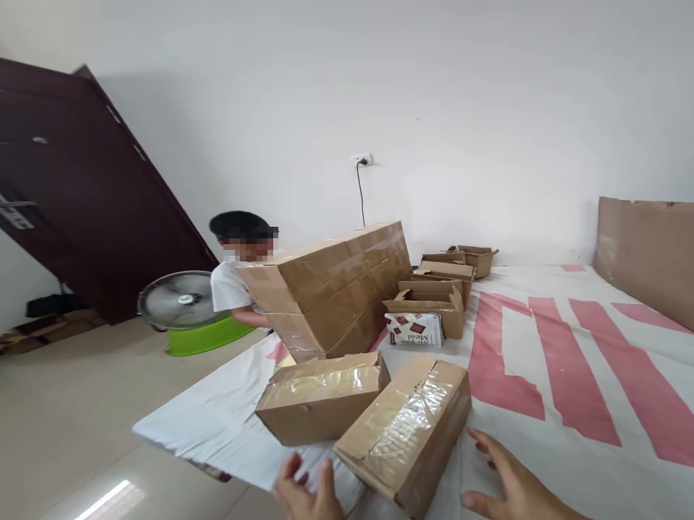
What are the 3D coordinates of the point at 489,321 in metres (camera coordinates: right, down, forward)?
(0.462, 0.270, 0.644)

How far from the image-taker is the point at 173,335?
7.681 feet

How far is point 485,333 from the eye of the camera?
59.3cm

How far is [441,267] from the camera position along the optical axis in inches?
33.99

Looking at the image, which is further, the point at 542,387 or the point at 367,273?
the point at 367,273

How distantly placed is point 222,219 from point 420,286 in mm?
921

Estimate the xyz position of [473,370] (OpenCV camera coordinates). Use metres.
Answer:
(0.304, 0.363, 0.487)

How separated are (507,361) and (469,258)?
0.620 m

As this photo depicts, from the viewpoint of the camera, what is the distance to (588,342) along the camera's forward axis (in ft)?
1.413

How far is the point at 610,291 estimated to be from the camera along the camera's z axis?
1.965 ft

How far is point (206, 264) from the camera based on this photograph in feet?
9.340

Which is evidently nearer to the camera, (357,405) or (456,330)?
(357,405)

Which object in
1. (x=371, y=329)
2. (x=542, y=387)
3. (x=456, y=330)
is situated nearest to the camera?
(x=542, y=387)

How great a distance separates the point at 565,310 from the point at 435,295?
451mm

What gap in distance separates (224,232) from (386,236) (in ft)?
2.546

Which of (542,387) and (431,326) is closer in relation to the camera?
(542,387)

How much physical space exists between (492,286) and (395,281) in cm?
45.0

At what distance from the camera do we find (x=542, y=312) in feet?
1.954

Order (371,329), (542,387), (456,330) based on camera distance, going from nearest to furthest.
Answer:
(542,387)
(456,330)
(371,329)

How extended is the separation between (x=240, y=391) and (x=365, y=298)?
0.463 m

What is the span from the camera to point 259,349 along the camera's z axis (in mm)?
904

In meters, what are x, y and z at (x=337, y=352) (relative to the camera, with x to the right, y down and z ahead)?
(-0.018, 0.295, 0.571)

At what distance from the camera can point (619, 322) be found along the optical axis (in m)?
0.455
